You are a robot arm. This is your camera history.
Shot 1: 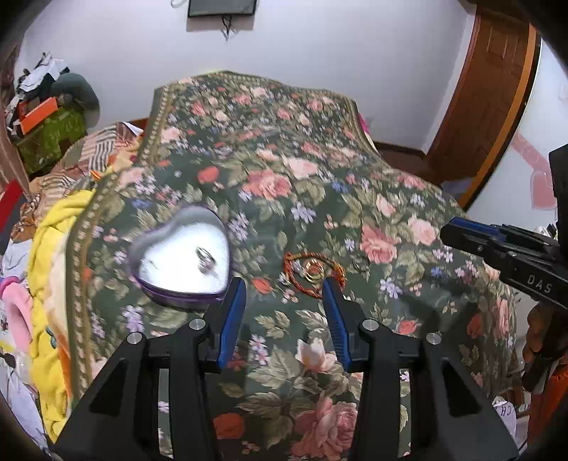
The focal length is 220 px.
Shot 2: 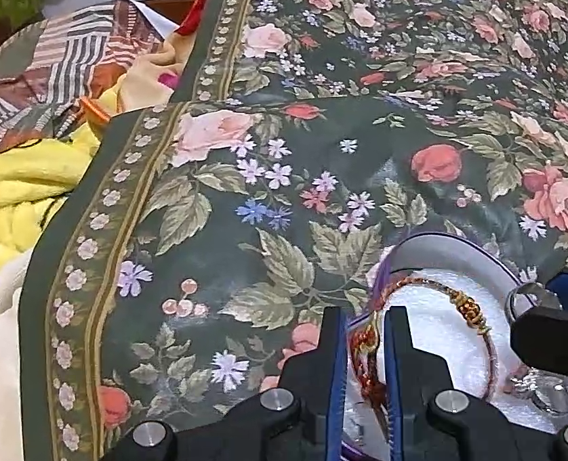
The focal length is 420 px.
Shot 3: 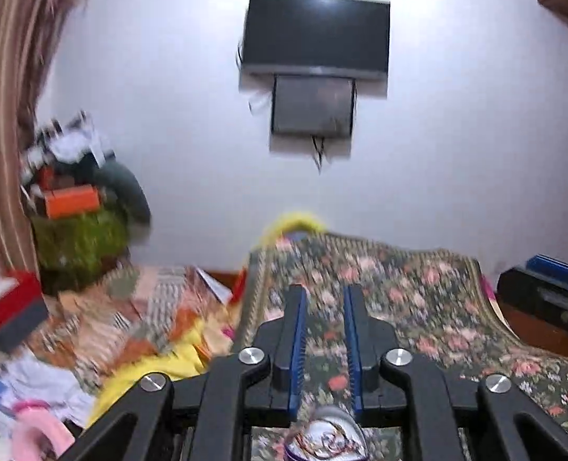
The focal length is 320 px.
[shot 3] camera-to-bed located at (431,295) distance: 83.8 centimetres
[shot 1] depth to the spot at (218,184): 25.1 centimetres
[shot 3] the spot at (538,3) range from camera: 117.6 centimetres
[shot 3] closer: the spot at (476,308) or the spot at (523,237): the spot at (476,308)
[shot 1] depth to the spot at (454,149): 144.8 centimetres
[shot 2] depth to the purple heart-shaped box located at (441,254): 16.0 centimetres
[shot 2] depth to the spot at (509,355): 13.7 centimetres
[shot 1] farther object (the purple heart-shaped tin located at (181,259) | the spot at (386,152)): the spot at (386,152)
